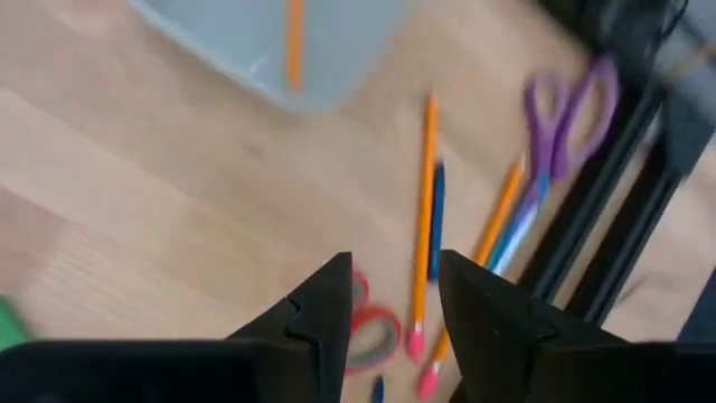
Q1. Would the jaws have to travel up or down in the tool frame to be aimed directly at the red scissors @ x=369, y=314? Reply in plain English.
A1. In the gripper's own frame, the vertical direction toward the red scissors @ x=369, y=314 is down.

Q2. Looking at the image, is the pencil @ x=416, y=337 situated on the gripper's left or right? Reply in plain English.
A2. With the gripper as reference, the pencil @ x=416, y=337 sits to the right.

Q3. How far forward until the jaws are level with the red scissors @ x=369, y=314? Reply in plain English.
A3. Ignoring sideways offset, the red scissors @ x=369, y=314 are ahead of the fingertips along the approach axis by 112 mm.

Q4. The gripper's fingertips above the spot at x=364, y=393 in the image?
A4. Yes.

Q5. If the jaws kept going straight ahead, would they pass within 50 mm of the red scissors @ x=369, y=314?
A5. no

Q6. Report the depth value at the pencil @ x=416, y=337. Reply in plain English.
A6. The range from the camera to the pencil @ x=416, y=337 is 261 mm.

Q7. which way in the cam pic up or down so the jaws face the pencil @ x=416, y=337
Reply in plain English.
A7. To aim directly at the pencil @ x=416, y=337, the end effector must shift, in its own camera frame, down.

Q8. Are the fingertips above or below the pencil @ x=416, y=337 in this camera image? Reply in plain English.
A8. The fingertips appear above the pencil @ x=416, y=337 in the camera image.

